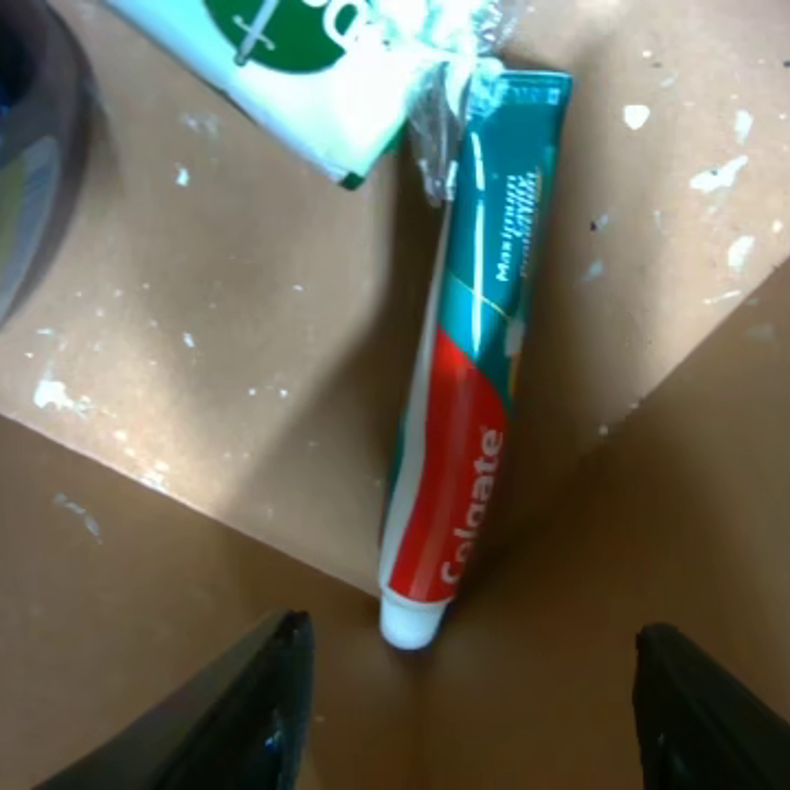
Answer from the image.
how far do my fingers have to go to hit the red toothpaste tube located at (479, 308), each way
right: 0.3 cm, up: 2.7 cm, forward: 6.1 cm
